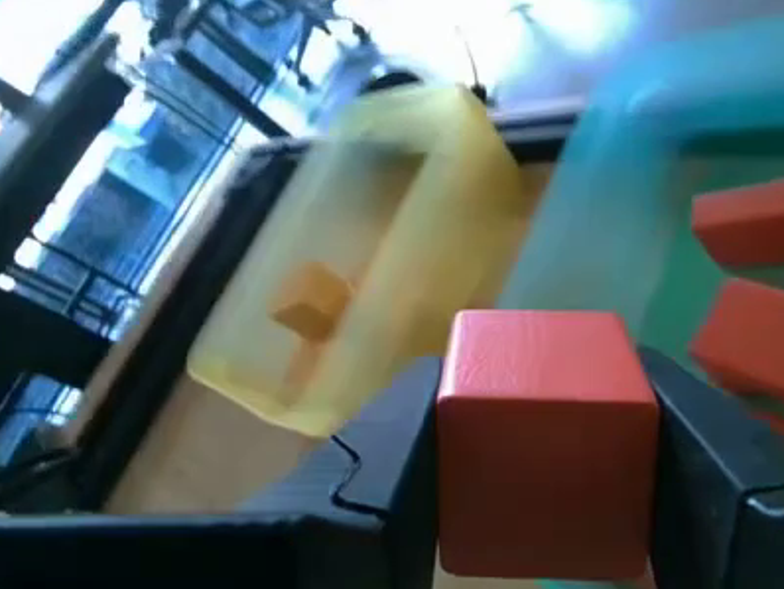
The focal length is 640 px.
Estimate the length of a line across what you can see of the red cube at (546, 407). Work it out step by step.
Actual span ≈ 4.1 cm
Edge pixels: (543, 577), (549, 311)
Span in pixels = √((549 − 543)² + (577 − 311)²) = 266 px
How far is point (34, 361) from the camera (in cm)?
78.8
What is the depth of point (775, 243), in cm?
22.3
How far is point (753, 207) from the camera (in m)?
0.218
